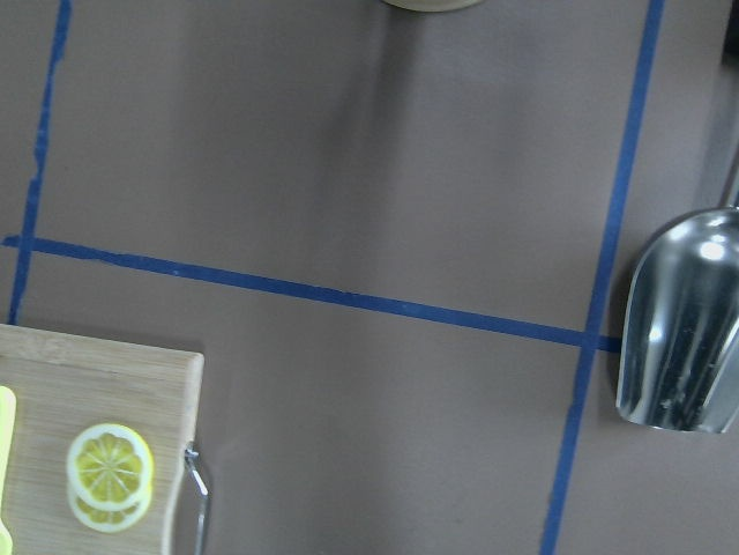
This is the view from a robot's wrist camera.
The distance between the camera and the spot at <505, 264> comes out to 364 mm.
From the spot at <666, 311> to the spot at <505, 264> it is 102 mm.
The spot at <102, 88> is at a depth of 378 mm.
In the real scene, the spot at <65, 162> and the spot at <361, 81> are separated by 219 mm, point to point.
